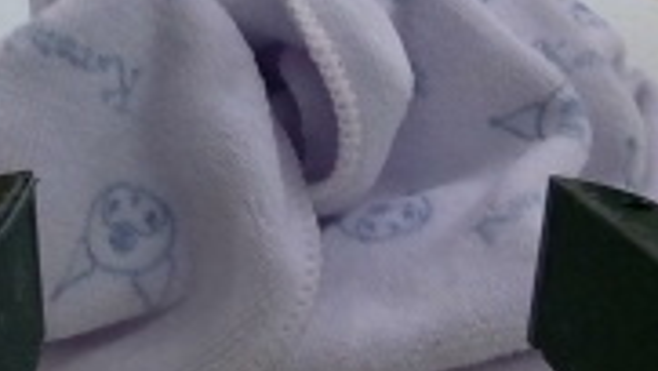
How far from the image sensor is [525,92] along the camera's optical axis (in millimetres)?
175

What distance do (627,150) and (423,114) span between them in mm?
50

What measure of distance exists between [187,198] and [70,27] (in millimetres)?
38

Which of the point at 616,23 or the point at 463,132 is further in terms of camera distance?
the point at 616,23

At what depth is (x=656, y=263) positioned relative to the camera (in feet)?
0.274

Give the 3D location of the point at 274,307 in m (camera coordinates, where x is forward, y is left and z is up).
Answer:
(0.144, 0.010, -0.022)

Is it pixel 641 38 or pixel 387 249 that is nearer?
pixel 387 249

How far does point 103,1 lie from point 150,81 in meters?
0.016

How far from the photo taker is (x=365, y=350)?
0.496 ft

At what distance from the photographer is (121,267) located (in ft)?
0.471

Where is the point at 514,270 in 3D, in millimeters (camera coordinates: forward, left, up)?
(156, -34, -16)

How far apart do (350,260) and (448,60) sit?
48 millimetres

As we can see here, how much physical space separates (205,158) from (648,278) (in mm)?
81

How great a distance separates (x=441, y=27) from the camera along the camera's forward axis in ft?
0.572

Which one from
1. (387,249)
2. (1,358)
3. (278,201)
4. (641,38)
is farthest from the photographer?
(641,38)

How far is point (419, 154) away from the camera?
0.576 ft

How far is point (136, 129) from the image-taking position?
136 mm

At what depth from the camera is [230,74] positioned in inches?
5.39

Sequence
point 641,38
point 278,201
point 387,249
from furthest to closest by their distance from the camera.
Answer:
point 641,38, point 387,249, point 278,201

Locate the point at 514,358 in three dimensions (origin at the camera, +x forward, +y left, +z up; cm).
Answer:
(16.0, -3.5, -3.4)

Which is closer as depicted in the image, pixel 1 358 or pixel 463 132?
pixel 1 358

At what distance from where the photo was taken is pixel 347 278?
161 millimetres
